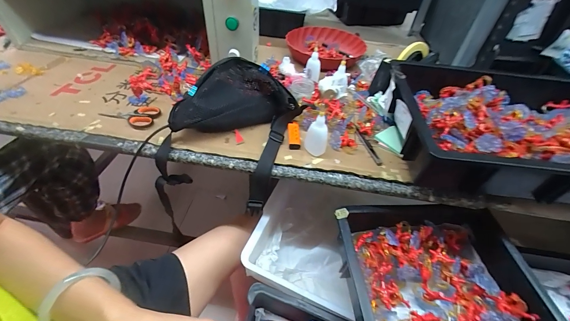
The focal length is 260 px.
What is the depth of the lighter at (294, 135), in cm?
52.1
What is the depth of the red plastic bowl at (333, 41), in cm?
82.2
